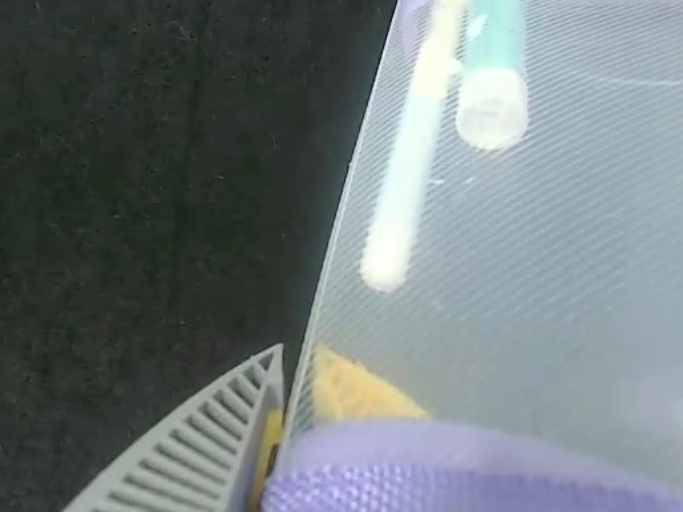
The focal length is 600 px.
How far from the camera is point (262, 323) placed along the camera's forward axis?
238 millimetres

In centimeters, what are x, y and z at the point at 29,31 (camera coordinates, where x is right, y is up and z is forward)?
(-11.2, 8.1, 22.3)

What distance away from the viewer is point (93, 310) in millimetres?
238

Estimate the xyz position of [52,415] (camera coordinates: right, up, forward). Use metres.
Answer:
(-0.116, -0.064, 0.245)

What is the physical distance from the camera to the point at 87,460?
0.247 metres

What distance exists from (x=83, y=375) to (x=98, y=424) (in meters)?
0.021

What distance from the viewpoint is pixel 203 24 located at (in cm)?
22.1

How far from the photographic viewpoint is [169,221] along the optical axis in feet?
0.763

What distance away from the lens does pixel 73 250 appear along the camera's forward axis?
0.235 m

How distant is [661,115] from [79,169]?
21.2 cm

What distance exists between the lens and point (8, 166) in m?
0.231

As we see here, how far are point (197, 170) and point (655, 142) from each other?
0.166 metres

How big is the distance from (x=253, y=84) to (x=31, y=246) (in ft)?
0.345

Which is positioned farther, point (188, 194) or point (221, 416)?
point (188, 194)

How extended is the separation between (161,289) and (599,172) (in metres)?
0.168

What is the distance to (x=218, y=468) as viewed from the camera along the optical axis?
9.4 cm

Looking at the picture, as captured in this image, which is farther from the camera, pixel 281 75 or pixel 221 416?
pixel 281 75

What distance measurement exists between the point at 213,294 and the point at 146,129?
0.217 ft

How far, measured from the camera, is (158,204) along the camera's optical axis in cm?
23.2

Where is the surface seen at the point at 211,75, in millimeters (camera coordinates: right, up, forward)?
(-47, 66, 224)

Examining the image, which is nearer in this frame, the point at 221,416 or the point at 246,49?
the point at 221,416
